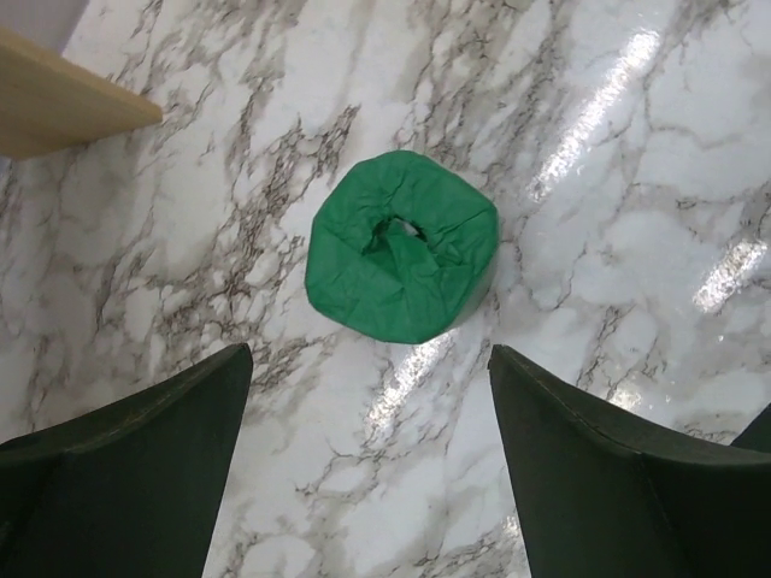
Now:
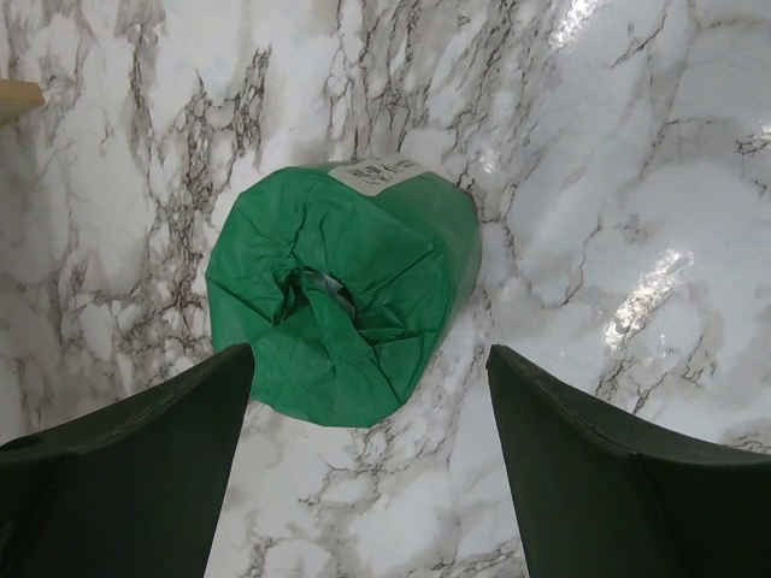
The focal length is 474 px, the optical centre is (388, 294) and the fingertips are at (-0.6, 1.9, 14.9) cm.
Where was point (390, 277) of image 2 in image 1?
[456, 224]
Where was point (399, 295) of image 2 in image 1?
[461, 237]
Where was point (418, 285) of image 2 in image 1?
[475, 231]
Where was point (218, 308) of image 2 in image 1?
[317, 243]
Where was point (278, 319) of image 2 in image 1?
[365, 253]
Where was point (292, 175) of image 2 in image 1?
[399, 153]
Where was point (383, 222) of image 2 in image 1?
[457, 186]
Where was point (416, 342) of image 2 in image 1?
[468, 270]
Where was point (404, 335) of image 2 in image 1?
[461, 263]
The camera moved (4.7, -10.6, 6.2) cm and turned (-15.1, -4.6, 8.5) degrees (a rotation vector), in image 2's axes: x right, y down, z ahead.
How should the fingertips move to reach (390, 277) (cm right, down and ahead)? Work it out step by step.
Match in image 1: (456, 224)
Lens distortion: small
With the camera's turn undone = (456, 224) rotated by (15.1, 4.6, -8.5) degrees = (481, 73)
Shift in y = 73 - 277 = -204 px
Pixels from centre = 73 - 294 = -221 px
Depth = (focal length * move down - pixels from centre * move ahead) / shift = (474 * (-10.6) - (-221) * 6.2) / (-204) = (-5024.4 - (-1370.2)) / (-204) = -3654.2 / (-204) = 17.9 cm
Right of the camera = (x - centre x) * depth / focal length = (390 - 388) * 17.9 / 474 = 0.1 cm
Down from the camera = (y - centre y) * depth / focal length = (277 - 294) * 17.9 / 474 = -0.6 cm
From the fingertips = (right, down, depth) - fingertips = (0.1, -0.6, 17.9) - (-0.6, 1.9, 14.9) = (0.7, -2.5, 3.0) cm
Between the fingers? no
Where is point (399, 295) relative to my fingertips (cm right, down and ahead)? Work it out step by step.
Match in image 1: (461, 237)
Lens distortion: small
With the camera's turn undone = (461, 237) rotated by (15.1, 4.6, -8.5) degrees = (488, 87)
Shift in y = 87 - 295 = -208 px
Pixels from centre = 87 - 294 = -207 px
Depth = (focal length * move down - pixels from centre * move ahead) / shift = (474 * (-10.6) - (-207) * 6.2) / (-208) = (-5024.4 - (-1283.4)) / (-208) = -3741 / (-208) = 18.0 cm
Right of the camera = (x - centre x) * depth / focal length = (399 - 388) * 18.0 / 474 = 0.4 cm
Down from the camera = (y - centre y) * depth / focal length = (295 - 294) * 18.0 / 474 = 0.0 cm
From the fingertips = (right, down, depth) - fingertips = (0.4, 0.0, 18.0) - (-0.6, 1.9, 14.9) = (1.0, -1.9, 3.1) cm
Between the fingers? no
